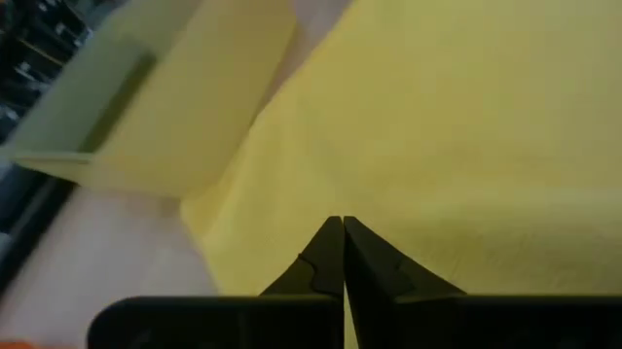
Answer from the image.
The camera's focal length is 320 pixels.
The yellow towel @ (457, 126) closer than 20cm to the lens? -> Yep.
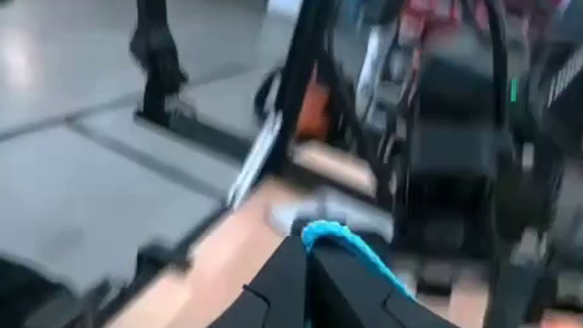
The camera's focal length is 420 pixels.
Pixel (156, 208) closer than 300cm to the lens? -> Yep.
